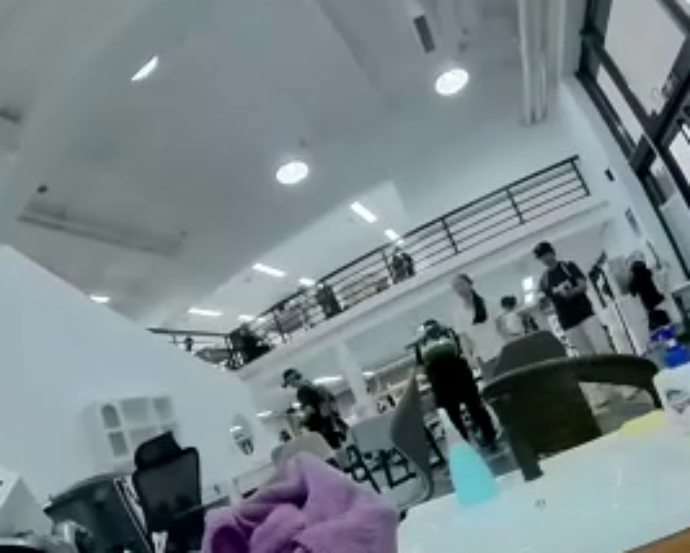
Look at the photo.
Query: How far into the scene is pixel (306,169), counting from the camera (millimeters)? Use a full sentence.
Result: From the lens, pixel (306,169) is about 5908 millimeters away.
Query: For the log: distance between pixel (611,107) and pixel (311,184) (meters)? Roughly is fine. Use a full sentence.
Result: The real-world distance between pixel (611,107) and pixel (311,184) is approximately 4.43 meters.
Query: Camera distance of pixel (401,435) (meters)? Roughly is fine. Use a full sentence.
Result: In this image, the depth of pixel (401,435) is roughly 1.07 meters.
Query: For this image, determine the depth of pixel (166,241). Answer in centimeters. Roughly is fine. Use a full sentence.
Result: The camera is separated from pixel (166,241) by 595 centimeters.
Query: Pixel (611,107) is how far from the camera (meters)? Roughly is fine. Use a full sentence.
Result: From the lens, pixel (611,107) is about 4.57 meters away.
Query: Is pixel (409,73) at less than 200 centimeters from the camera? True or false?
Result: False
